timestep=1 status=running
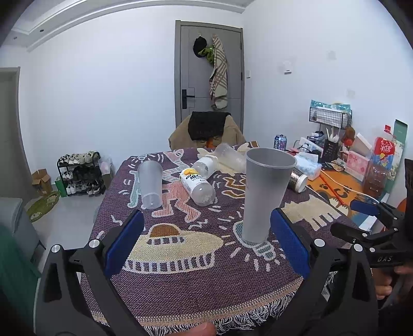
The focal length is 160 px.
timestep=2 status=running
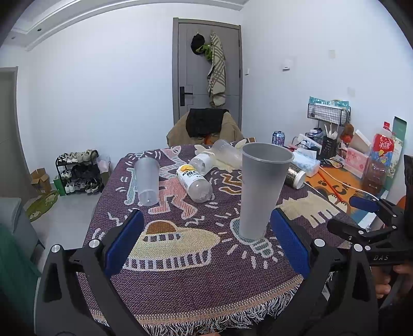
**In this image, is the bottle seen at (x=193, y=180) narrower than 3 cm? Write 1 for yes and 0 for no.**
0

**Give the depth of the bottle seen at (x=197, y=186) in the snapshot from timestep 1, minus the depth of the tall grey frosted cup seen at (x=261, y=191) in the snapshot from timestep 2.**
17.3 cm

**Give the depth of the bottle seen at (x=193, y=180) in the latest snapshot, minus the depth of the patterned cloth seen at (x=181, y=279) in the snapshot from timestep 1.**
18.7 cm

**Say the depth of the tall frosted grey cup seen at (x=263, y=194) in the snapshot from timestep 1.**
~23.6 cm

